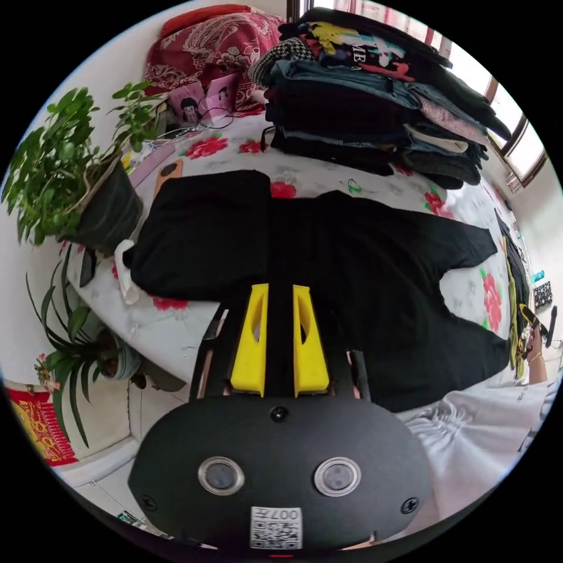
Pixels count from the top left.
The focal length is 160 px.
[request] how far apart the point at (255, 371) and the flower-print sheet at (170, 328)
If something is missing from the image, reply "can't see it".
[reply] 8.8 inches
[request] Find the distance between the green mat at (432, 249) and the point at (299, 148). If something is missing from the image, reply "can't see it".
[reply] can't see it
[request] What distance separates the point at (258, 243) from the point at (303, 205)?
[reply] 4.2 inches
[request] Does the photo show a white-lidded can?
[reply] nope
